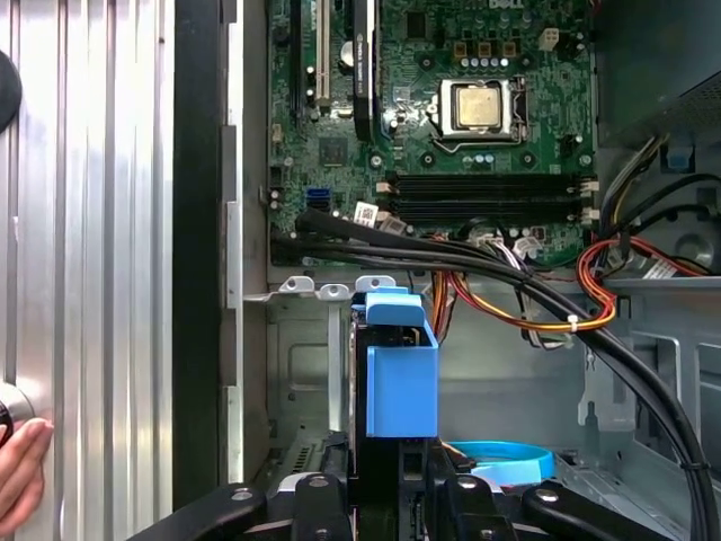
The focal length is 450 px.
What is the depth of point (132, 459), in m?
0.349
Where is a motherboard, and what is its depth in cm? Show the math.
Position in the image: (429, 117)
Endpoints: (269, 132), (593, 132)
Apparent span = 593 − 269 = 324 px
True span ≈ 24.4 cm
Distance = focal length × true span ÷ apparent span = 450 × 24.4 ÷ 324 = 33.9 cm
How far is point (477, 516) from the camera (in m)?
0.091
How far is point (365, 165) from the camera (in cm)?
33.4
